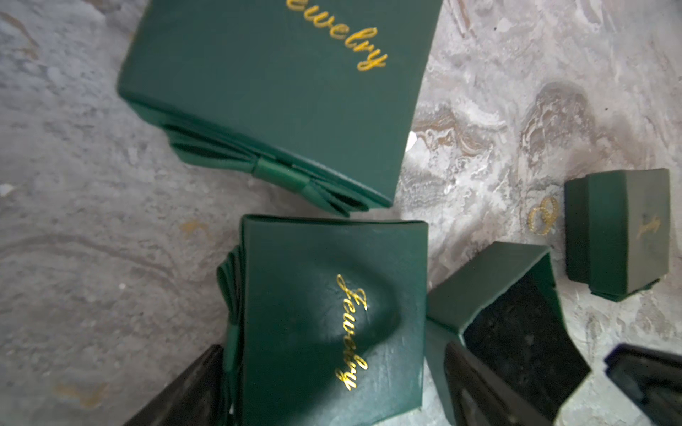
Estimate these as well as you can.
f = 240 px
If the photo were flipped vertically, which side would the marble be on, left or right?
right
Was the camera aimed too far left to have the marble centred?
yes
